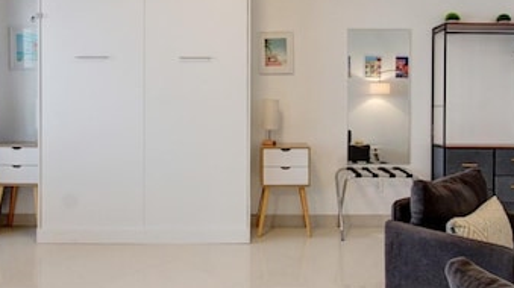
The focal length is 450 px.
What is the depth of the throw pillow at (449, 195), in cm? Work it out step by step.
Opposite edges: (409, 198), (488, 198)
Actual span: about 37.8 cm
Span in the image = 488 - 409 = 79 px
Distance from the camera = focal length * actual span / span in the image = 450 * 37.8 / 79 = 215.3 cm
